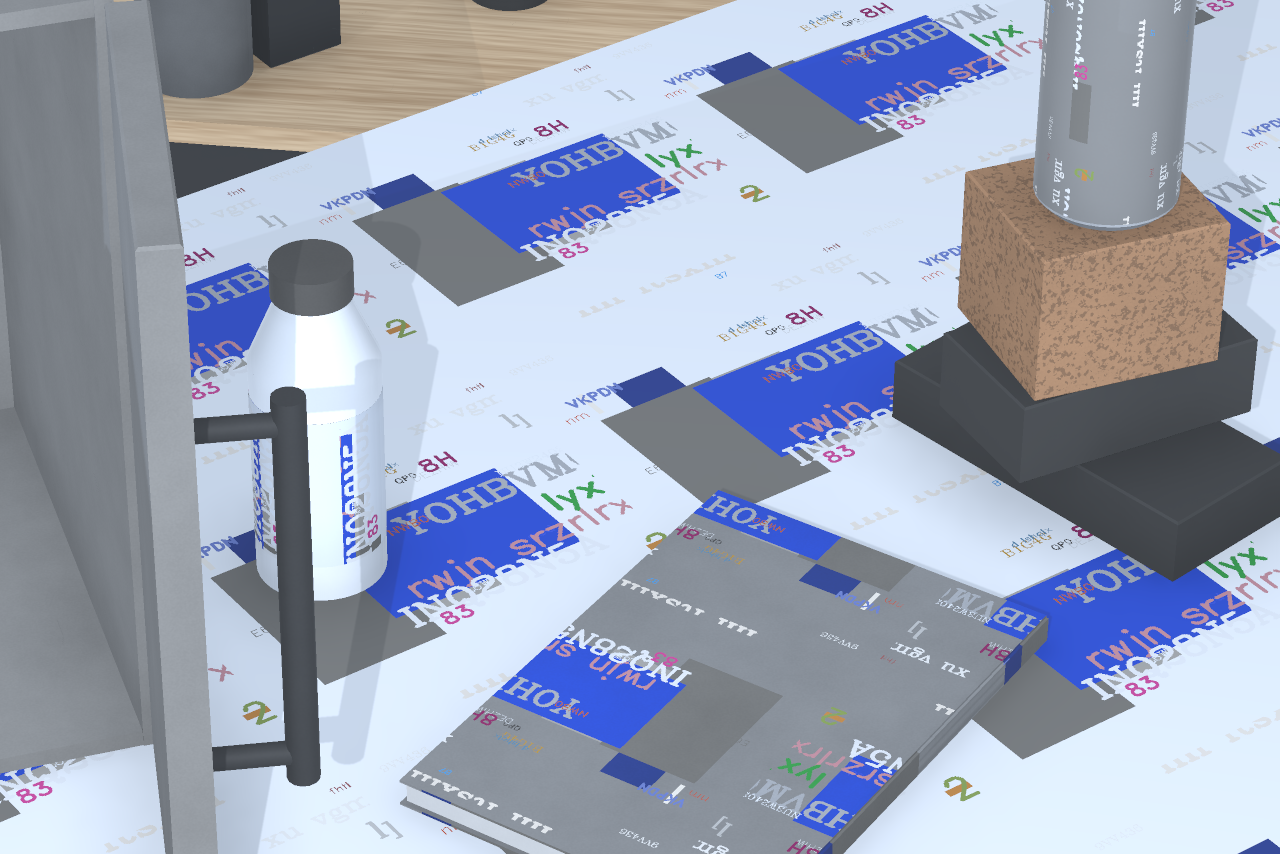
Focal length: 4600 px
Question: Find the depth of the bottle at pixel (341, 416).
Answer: around 1.63 m

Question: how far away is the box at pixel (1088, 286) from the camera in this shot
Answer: around 1.65 m

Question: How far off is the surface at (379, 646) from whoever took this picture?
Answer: around 1.65 m

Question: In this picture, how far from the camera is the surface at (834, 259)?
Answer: around 1.87 m

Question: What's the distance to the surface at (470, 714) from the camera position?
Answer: around 1.62 m

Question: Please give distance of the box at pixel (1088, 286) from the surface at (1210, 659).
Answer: around 0.14 m

